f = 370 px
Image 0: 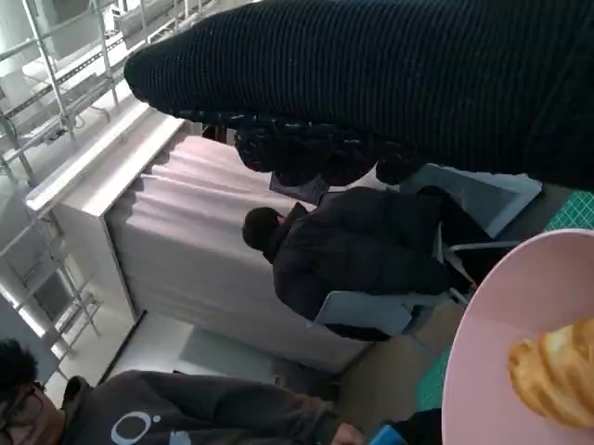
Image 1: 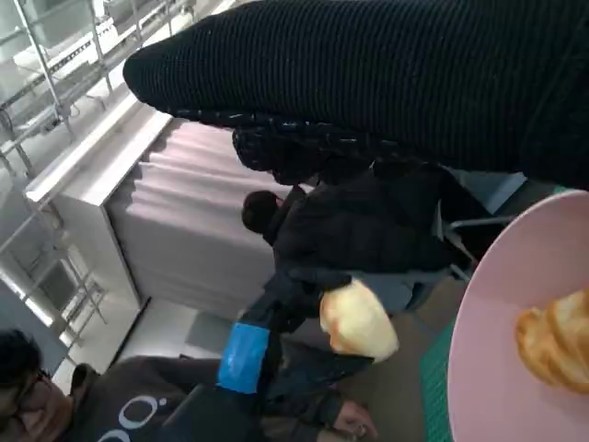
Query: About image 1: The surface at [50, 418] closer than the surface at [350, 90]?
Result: nope
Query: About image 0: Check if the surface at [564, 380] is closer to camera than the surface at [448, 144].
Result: nope
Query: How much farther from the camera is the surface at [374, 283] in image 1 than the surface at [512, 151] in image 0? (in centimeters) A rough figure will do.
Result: 110
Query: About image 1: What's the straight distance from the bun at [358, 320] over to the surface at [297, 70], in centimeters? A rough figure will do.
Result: 22
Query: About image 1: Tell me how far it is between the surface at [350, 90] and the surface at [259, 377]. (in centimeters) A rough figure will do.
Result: 22
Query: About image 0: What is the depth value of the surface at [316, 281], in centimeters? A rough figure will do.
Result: 117
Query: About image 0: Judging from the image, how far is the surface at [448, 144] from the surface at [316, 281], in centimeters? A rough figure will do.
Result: 112
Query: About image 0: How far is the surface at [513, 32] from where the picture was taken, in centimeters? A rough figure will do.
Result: 6
